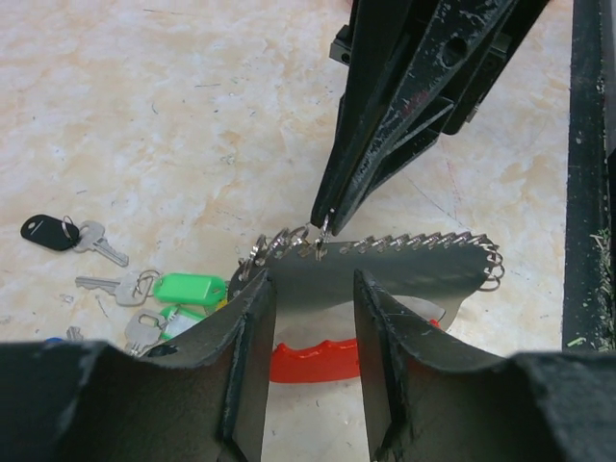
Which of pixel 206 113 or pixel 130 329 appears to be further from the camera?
pixel 206 113

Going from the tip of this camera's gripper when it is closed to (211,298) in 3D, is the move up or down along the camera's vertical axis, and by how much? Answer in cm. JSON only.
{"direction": "down", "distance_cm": 2.4}

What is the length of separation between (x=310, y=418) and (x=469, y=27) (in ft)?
0.660

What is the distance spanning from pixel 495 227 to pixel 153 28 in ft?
1.345

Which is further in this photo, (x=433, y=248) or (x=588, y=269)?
(x=588, y=269)

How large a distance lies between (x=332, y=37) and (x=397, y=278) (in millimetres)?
329

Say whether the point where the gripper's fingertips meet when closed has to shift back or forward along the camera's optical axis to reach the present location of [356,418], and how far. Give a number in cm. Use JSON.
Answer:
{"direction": "forward", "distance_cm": 6.2}

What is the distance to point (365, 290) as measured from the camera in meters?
0.121

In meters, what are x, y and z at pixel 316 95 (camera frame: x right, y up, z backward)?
(0.003, 0.129, -0.356)

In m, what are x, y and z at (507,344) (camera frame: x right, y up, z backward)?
(0.122, -0.070, -0.234)

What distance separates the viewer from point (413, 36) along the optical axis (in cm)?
12.9

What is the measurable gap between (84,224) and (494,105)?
1.198ft

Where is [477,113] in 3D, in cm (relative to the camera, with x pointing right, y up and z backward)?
(15.2, 10.9, -34.3)

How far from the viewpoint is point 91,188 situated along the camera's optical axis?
298 mm

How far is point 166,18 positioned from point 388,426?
0.487 meters

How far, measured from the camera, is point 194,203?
290mm

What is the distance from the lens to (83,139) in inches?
12.85

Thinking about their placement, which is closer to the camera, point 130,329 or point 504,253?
point 130,329

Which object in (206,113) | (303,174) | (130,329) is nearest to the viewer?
(130,329)

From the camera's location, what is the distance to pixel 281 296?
0.531ft

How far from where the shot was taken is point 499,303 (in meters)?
0.247

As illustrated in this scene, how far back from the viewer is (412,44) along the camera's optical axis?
0.428ft

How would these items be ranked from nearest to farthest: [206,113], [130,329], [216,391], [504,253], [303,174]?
[216,391], [130,329], [504,253], [303,174], [206,113]

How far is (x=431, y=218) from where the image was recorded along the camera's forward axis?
28.3cm

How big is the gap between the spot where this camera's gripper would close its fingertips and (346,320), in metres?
0.047

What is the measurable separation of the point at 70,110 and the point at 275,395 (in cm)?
31.8

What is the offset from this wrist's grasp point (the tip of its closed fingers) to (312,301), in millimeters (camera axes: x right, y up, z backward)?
(-1, -12, -18)
